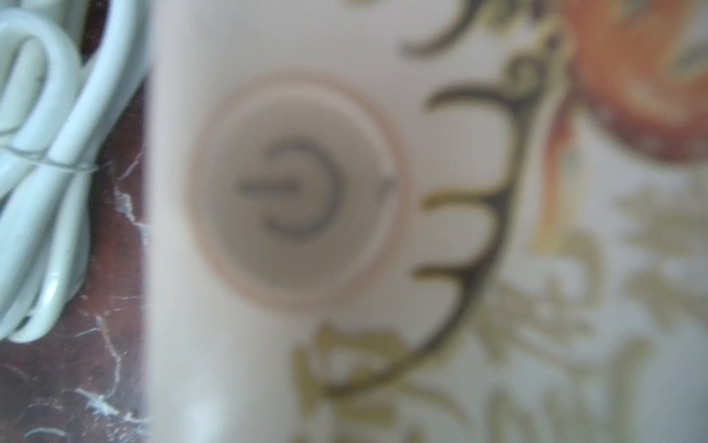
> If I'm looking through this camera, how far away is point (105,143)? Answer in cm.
Somewhere near 10.5 centimetres.
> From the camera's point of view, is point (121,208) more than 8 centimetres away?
Yep.
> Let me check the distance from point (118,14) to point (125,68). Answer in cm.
It comes to 1.5 centimetres.
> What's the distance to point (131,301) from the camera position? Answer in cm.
It's roughly 10.9 centimetres from the lens.
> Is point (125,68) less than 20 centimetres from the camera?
Yep.
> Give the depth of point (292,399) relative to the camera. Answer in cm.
That's 12.7 centimetres.
